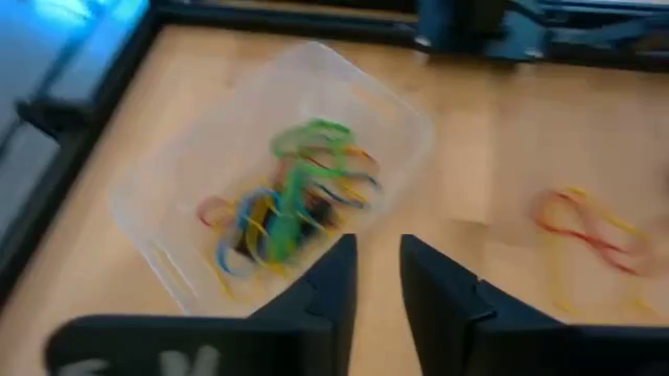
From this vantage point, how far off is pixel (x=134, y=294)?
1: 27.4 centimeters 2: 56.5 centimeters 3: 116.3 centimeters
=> 1
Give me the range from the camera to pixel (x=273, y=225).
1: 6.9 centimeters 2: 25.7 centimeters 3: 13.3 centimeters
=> 2
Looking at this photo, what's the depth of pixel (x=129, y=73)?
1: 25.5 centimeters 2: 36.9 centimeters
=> 2
